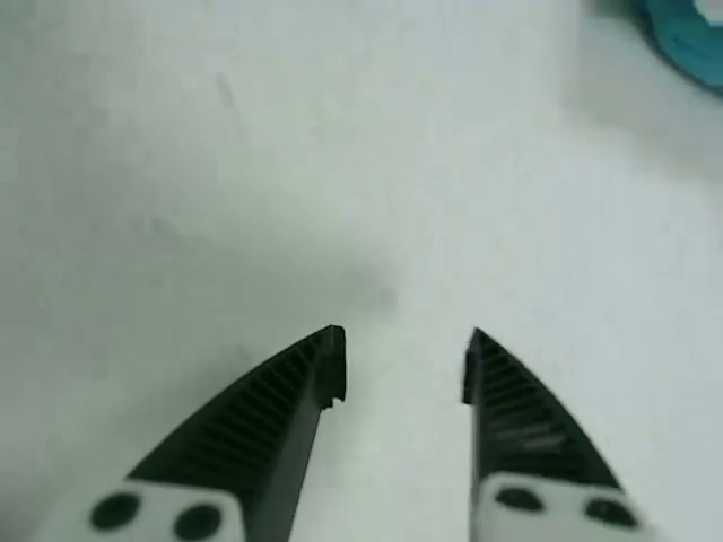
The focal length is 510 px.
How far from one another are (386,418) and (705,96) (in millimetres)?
154

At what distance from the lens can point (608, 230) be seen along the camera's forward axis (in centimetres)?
16.7

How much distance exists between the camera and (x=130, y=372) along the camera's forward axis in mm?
141

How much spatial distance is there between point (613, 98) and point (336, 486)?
15.2 centimetres

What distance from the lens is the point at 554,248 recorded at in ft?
0.538

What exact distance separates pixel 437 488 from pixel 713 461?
0.095 metres

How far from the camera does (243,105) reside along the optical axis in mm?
151

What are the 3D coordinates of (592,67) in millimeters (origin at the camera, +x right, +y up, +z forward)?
(78, 65, 170)

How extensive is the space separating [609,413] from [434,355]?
0.061 m

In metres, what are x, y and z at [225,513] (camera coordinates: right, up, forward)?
(-0.019, -0.036, 0.074)

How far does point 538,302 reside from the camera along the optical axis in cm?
16.2

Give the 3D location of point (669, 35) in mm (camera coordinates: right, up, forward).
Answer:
(99, 72, 162)

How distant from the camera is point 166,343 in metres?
0.143

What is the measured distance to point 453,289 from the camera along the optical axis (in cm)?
15.8

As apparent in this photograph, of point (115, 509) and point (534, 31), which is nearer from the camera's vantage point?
point (115, 509)

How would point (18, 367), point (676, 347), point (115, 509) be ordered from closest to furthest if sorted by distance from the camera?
point (115, 509) → point (18, 367) → point (676, 347)

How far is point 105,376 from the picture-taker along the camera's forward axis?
0.460ft

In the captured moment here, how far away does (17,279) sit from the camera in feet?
0.452

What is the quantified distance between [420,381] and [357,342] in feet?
0.074

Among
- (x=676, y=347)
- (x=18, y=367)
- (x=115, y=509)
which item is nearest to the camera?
(x=115, y=509)

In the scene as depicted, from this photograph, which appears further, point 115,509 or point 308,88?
point 308,88

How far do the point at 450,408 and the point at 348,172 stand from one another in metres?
0.078

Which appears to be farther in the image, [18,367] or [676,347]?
[676,347]
